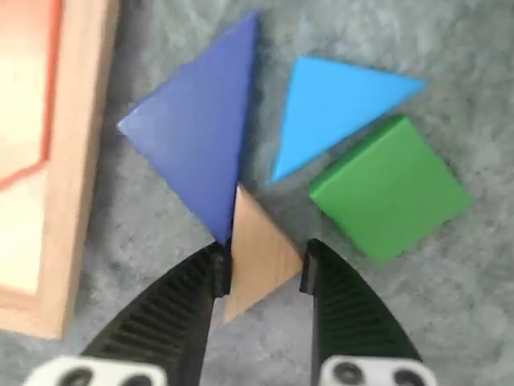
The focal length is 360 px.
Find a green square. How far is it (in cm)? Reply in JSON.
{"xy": [389, 189], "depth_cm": 10.8}
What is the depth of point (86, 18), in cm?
8.7
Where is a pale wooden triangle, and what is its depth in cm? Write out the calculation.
Location: (259, 253)
Opposite edges: (232, 254), (301, 263)
Span in pixels = √((301 − 232)² + (263 − 254)²) = 70 px
True span ≈ 2.3 cm
Depth = focal length × true span / span in pixels = 360 × 2.3 / 70 = 11.8 cm
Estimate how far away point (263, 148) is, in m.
0.112
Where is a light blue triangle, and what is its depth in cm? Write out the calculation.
Location: (329, 100)
Opposite edges: (301, 57), (350, 134)
Span in pixels = √((350 − 301)² + (134 − 57)²) = 91 px
True span ≈ 2.5 cm
Depth = focal length × true span / span in pixels = 360 × 2.5 / 91 = 9.9 cm
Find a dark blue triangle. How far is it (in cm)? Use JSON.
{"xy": [197, 153], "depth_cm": 10.1}
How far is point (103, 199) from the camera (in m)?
0.116
